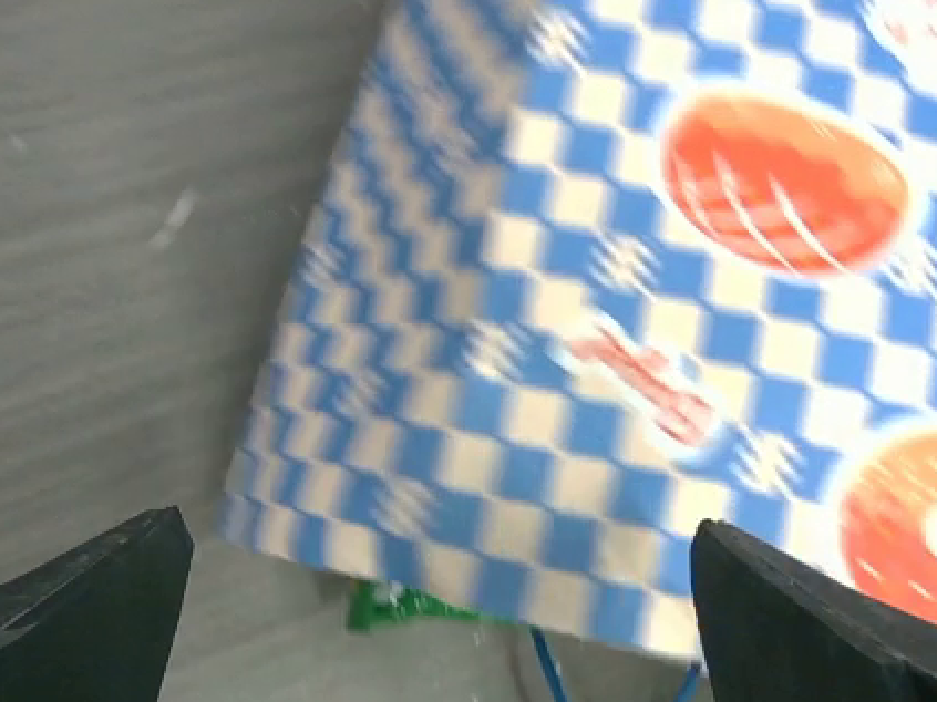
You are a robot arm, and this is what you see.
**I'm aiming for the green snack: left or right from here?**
Left.

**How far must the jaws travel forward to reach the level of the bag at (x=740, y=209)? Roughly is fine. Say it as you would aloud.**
Six centimetres.

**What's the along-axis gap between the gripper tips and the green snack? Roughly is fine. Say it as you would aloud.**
Five centimetres.

